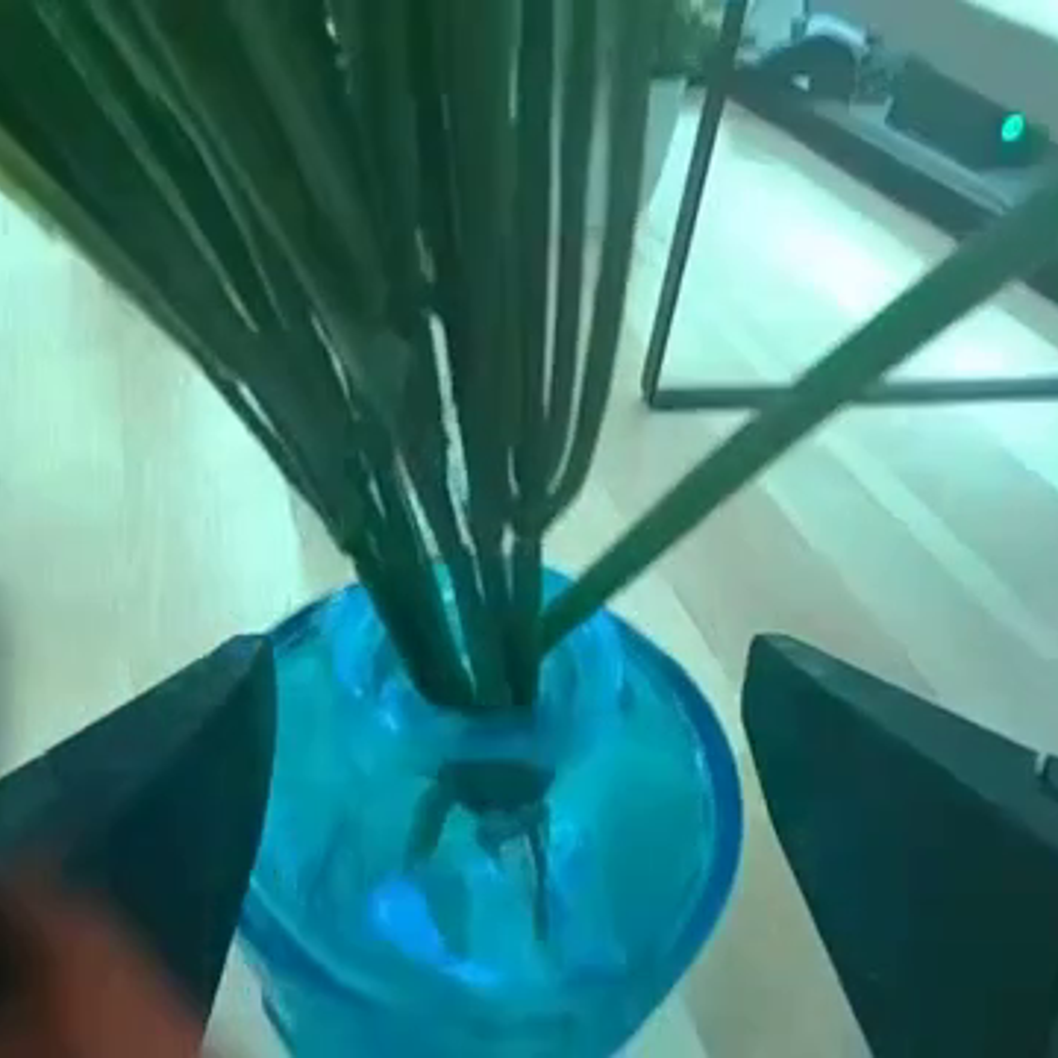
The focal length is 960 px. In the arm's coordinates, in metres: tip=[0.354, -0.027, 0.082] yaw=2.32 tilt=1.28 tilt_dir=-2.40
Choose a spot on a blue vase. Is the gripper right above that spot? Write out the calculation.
Blue vase: pixel (501, 856)
Spot straight below the gripper: (527, 719)
Error right in the image: about -0.003 m
Error up in the image: about -0.012 m
Image right, in the arm's axes = (cos(yaw), sin(yaw)) = (cos(2.32), sin(2.32)) = (-0.681, 0.732)
Image up, in the arm's axes = (-sin(yaw), cos(yaw)) = (-0.732, -0.681)
Move = error right * image right + error up * image up = -0.003 * (-0.681, 0.732) + (-0.012) * (-0.732, -0.681) = (0.011, 0.006) m
New position = tip + move = (0.354, -0.027) + (0.011, 0.006) = (0.365, -0.021) m
Distance to move = sqrt(0.011^2 + 0.006^2) = 0.013 m
Lined up (within 0.02 m)? 0.013 < 0.02, so yes
